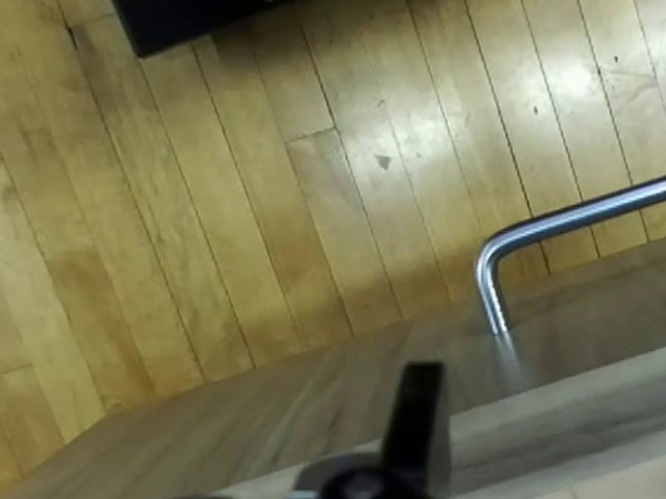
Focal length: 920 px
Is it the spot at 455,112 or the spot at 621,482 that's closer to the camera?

The spot at 621,482.

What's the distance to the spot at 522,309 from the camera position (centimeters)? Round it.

30 cm.

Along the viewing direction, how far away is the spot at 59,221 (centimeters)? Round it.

105 cm.

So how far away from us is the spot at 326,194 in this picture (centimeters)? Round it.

101 cm.

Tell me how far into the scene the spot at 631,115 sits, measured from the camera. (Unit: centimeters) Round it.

95 cm.

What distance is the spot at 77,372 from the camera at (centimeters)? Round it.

106 cm.

